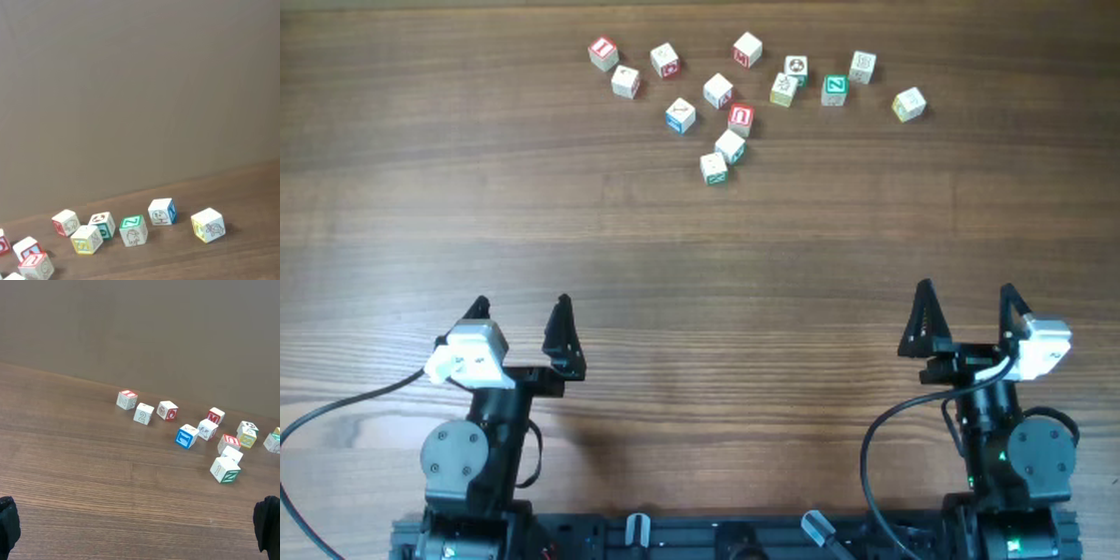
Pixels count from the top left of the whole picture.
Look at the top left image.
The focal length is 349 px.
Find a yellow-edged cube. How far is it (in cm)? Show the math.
Pixel: (208, 224)
Endpoints: (202, 210), (215, 240)
Apparent size = sqrt((215 - 202)^2 + (240 - 210)^2) = 33 px
True size ≈ 4.1 cm
Depth = focal length * true size / apparent size = 349 * 4.1 / 33 = 43.4 cm
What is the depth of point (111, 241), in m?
0.510
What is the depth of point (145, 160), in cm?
62.5
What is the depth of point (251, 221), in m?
0.461
